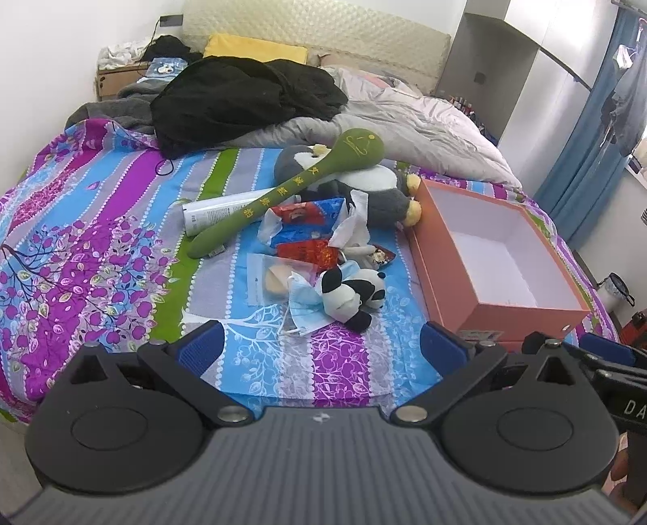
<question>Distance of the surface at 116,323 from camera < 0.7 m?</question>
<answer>yes</answer>
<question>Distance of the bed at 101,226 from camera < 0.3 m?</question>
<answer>no</answer>
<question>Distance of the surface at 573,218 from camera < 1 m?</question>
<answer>no</answer>
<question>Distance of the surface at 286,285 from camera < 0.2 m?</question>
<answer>no</answer>
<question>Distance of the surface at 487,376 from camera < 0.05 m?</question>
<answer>no</answer>
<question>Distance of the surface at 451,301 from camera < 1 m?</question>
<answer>yes</answer>
